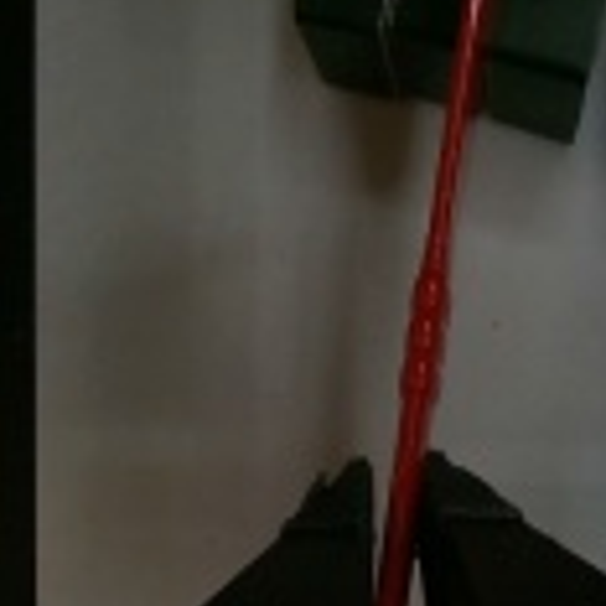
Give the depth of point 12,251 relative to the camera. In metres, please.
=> 0.240 metres
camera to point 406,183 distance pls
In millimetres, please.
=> 210 millimetres
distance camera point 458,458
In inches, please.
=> 7.9 inches
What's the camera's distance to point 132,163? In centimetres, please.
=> 23.2 centimetres
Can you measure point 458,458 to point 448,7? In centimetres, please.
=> 8.1 centimetres
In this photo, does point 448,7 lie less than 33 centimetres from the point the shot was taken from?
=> Yes
